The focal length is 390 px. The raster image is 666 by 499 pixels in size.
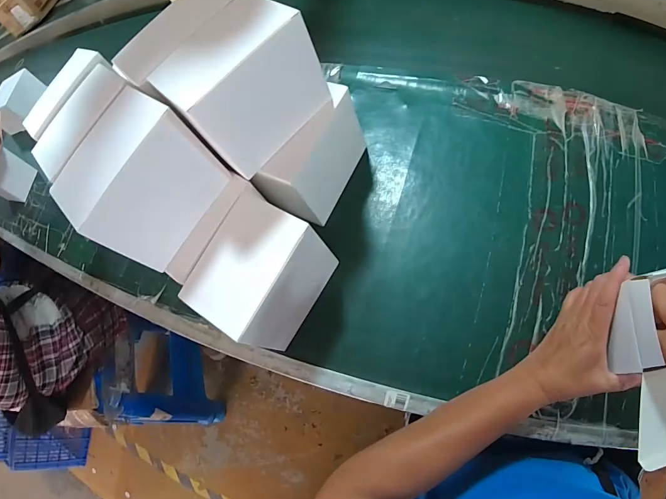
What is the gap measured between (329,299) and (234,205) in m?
0.149

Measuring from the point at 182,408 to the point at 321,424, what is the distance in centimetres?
44.1

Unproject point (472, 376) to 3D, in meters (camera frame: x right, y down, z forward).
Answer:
(0.142, 0.131, 0.362)

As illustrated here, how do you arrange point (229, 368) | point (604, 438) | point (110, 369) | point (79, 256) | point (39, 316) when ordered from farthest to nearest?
point (229, 368) → point (110, 369) → point (39, 316) → point (79, 256) → point (604, 438)

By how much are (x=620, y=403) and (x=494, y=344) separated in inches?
6.66

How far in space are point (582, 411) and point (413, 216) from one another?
0.952ft

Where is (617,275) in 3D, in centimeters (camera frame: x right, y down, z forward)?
(23.9, 2.5, 26.0)

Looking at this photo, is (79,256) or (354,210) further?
(79,256)

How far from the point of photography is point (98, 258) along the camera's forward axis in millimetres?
537

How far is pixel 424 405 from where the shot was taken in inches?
14.29

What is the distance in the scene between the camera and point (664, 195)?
353 mm

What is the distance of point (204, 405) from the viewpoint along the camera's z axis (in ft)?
3.749

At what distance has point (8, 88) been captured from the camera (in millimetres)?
669

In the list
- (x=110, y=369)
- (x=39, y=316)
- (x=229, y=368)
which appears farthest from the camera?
(x=229, y=368)

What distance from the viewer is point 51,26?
0.879 metres

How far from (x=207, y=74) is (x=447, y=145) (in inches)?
11.65

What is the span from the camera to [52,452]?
3.781 feet

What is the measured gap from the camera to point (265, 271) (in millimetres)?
324

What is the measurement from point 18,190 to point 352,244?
2.307 feet

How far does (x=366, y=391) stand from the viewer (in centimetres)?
38.2

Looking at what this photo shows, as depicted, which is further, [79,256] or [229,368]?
[229,368]

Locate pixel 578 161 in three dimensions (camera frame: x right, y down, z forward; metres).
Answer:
(0.302, -0.106, 0.396)

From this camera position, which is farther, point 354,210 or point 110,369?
point 110,369
